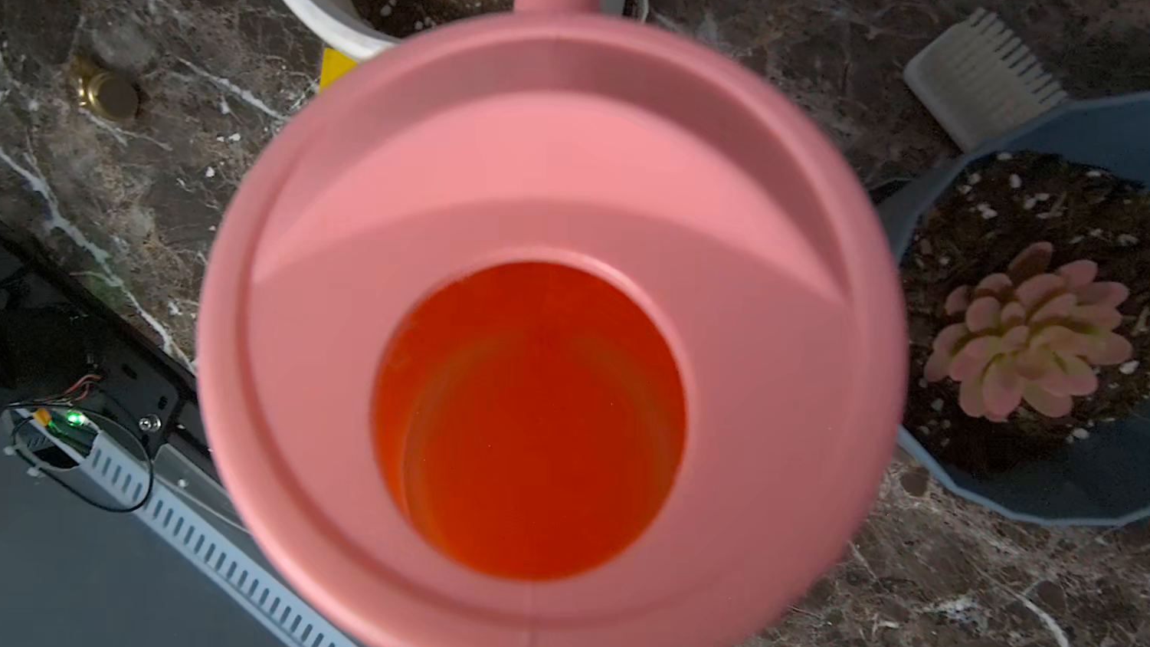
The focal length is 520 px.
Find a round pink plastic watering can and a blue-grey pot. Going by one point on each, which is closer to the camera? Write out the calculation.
Round pink plastic watering can: at (546, 134), depth ≈ 6.6 cm
Blue-grey pot: at (1098, 488), depth ≈ 19.9 cm
Depths: 6.6 < 19.9
Answer: round pink plastic watering can
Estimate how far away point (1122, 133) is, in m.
0.181
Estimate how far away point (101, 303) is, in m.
0.410
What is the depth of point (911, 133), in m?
0.286
